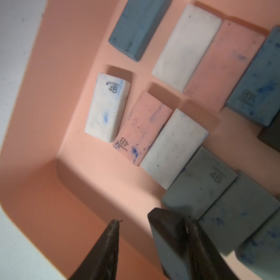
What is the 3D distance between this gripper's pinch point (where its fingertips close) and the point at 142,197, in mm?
28

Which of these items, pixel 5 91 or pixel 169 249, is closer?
pixel 169 249

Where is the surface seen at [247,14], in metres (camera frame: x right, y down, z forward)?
(0.063, -0.068, 0.085)

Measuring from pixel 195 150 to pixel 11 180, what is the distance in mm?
132

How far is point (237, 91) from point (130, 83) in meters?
0.071

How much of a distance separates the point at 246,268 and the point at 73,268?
112 mm

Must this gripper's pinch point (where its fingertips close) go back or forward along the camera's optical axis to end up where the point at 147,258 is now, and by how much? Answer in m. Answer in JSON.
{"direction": "forward", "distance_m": 0.028}

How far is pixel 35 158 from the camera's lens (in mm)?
134

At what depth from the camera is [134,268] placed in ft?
0.384

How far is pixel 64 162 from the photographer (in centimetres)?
14.8

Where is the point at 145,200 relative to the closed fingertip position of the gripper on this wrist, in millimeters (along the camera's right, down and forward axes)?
(-5, -7, 24)

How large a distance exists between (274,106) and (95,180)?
0.133 metres

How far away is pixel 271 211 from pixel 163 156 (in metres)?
0.066

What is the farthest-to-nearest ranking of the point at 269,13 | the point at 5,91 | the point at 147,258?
the point at 5,91 > the point at 147,258 > the point at 269,13

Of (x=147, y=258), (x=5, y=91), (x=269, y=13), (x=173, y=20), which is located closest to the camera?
(x=269, y=13)

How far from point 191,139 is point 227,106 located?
0.092ft

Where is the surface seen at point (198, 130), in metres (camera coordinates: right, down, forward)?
(0.036, -0.006, 0.093)

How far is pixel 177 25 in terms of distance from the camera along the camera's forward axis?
9.5cm

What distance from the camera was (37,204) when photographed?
0.127 meters

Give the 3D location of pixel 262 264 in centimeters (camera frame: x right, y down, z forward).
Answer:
(6.9, 6.5, 8.2)

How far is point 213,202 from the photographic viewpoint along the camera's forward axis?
0.091 meters

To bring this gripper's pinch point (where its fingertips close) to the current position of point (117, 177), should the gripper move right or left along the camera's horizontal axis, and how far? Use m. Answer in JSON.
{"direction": "left", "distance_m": 0.027}

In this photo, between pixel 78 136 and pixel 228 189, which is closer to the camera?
pixel 228 189

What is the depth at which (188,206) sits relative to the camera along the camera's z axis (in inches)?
3.78

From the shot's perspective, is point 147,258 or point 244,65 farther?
point 147,258

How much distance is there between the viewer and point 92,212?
5.48 inches

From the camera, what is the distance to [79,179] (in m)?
0.143
